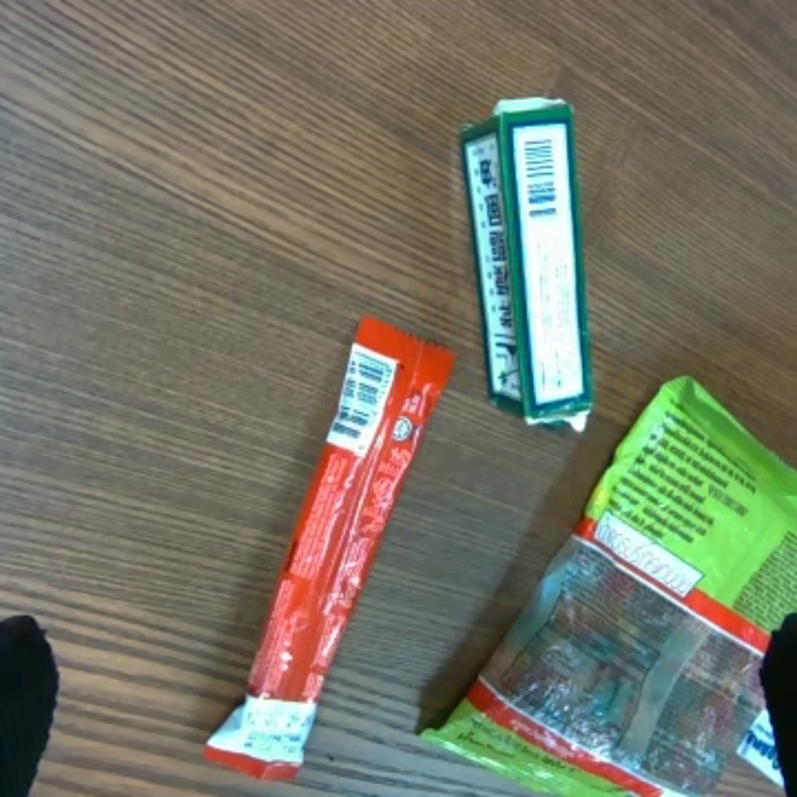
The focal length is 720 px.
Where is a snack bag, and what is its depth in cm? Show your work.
Location: (399, 366)
Endpoints: (293, 540), (368, 567)
Span in pixels = sqrt((368 - 293)^2 + (567 - 540)^2) = 80 px
Actual span: about 2.7 cm
Depth = focal length * actual span / span in pixels = 720 * 2.7 / 80 = 24.3 cm
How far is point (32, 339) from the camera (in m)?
0.201
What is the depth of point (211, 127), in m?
0.209
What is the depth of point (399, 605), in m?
0.257
